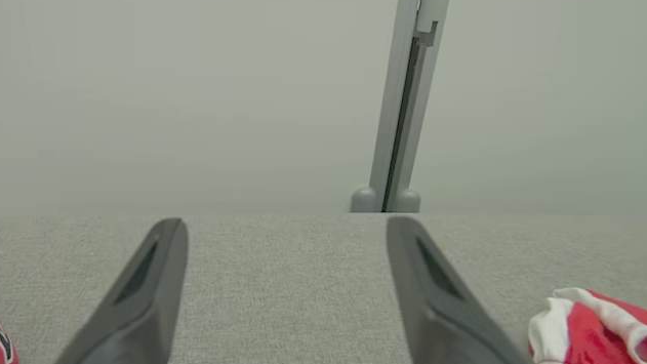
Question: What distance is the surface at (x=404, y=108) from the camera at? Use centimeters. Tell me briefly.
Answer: The depth is 78.9 cm.

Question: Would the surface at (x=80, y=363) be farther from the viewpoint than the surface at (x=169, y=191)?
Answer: No.

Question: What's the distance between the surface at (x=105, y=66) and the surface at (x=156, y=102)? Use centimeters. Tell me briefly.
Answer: 8.1 cm or so.

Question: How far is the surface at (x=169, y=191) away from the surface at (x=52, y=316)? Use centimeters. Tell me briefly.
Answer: roughly 47.5 cm

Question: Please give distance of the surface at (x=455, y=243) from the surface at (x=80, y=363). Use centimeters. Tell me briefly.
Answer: Looks like 39.4 cm.

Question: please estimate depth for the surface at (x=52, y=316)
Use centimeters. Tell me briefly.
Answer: About 30.1 cm.

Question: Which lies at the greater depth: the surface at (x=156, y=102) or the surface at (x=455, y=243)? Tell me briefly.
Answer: The surface at (x=156, y=102) is the more distant one.

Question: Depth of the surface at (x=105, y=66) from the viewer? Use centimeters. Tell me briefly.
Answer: Around 67.2 cm.

